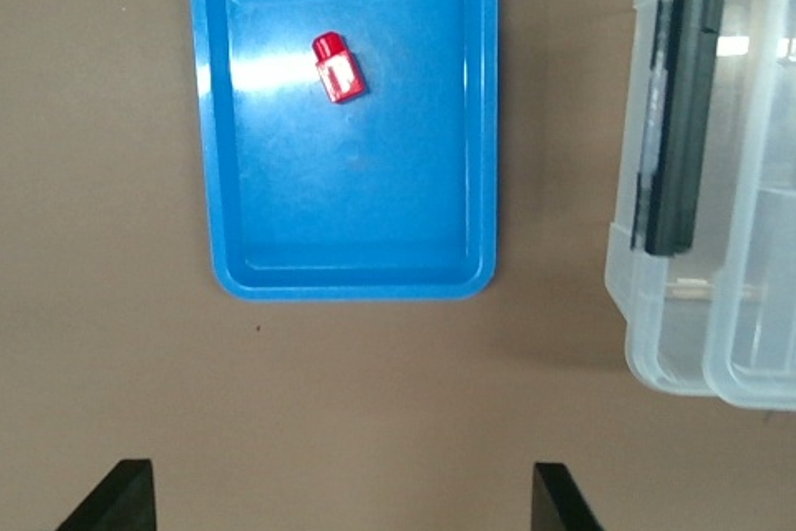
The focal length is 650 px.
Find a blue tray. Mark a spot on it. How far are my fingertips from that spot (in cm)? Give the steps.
Where the fingertips would meet: pixel (342, 500), depth ~ 16.4 cm
Blue tray: pixel (362, 196), depth ~ 60.7 cm
Forward = object depth - fingertip depth = 60.7 - 16.4 = 44.3 cm
Right of the fingertips ~ -0.9 cm
Down from the fingertips ~ -12.0 cm
Total distance = sqrt(forward**2 + right**2 + down**2) = sqrt(44.3**2 + (-0.9)**2 + (-12.0)**2) = 45.9 cm
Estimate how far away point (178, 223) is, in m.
0.621
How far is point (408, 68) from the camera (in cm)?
57.9
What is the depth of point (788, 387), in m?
0.453
